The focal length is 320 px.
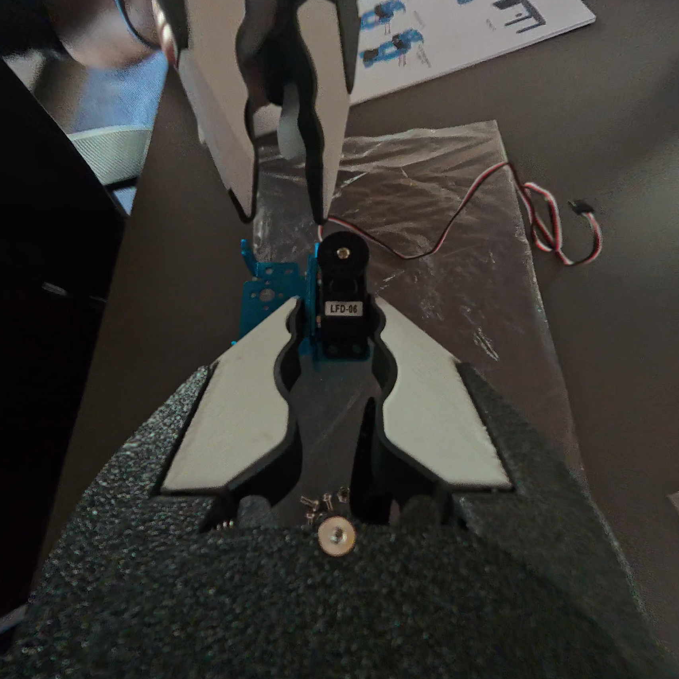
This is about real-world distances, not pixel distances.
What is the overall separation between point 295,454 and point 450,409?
0.128ft

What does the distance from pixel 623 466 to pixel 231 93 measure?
249 mm

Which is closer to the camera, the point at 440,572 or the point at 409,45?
the point at 440,572

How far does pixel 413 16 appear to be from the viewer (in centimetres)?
25.9

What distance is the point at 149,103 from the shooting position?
1.333 metres

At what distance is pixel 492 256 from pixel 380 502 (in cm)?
15.7

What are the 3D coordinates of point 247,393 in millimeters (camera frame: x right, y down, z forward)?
(-24, 14, 84)

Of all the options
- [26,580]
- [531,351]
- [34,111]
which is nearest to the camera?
[531,351]

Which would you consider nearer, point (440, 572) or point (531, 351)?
point (440, 572)

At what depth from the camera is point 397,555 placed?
0.164 ft

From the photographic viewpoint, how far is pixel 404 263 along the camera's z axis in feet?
0.664

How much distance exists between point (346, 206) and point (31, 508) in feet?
1.079

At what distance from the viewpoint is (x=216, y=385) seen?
8.7cm

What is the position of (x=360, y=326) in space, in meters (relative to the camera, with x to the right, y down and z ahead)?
(0.008, -0.005, 0.128)

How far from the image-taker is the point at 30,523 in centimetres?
25.2

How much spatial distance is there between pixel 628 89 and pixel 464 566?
0.330 meters

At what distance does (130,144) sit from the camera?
410 mm

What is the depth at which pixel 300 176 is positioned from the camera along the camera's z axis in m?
0.229

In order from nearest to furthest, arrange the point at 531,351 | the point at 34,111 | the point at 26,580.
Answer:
the point at 531,351 → the point at 34,111 → the point at 26,580

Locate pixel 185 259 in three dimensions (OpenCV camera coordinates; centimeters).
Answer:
(-10.7, -5.6, 22.0)

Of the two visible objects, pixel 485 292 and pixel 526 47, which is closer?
pixel 485 292

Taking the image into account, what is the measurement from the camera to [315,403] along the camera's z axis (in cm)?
18.5

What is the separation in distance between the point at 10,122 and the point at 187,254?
15.1 centimetres
